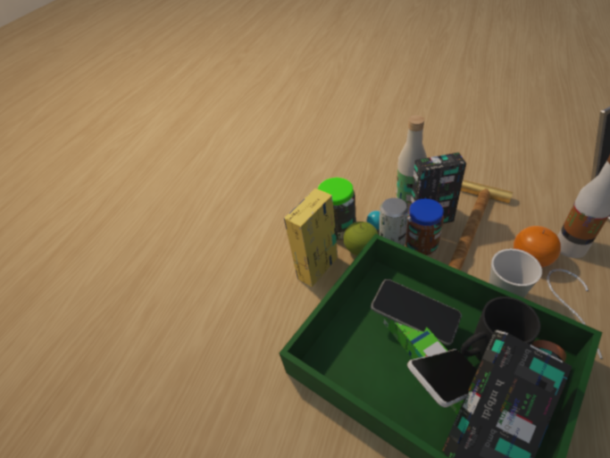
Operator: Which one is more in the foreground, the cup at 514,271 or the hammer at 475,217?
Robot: The cup
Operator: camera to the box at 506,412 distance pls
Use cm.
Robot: 50.8 cm
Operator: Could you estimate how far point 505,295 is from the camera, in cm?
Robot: 65.7 cm
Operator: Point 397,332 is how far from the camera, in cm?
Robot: 68.4 cm
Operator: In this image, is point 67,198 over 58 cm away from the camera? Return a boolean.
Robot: True
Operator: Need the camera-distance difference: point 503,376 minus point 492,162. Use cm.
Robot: -48.8 cm
